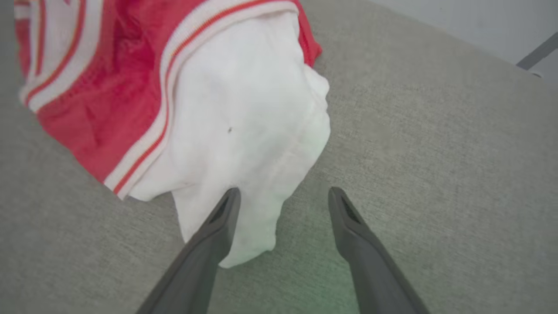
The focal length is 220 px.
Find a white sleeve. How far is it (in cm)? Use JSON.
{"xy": [250, 127], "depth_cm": 9.8}
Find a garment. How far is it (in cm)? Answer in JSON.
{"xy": [117, 53], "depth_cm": 13.2}
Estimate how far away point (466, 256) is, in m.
0.14
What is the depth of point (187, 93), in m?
0.10
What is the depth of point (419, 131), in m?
0.17
